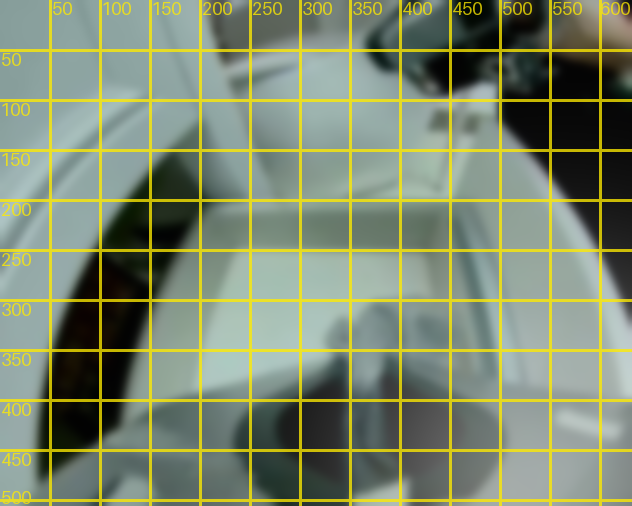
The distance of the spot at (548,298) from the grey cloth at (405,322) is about 73mm.
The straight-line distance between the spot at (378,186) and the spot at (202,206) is 563mm.
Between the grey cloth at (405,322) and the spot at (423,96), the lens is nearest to the grey cloth at (405,322).
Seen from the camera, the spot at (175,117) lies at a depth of 115mm.
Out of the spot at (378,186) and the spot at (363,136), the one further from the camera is the spot at (378,186).
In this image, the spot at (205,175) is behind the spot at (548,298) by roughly 137mm.
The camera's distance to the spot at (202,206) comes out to 208mm.
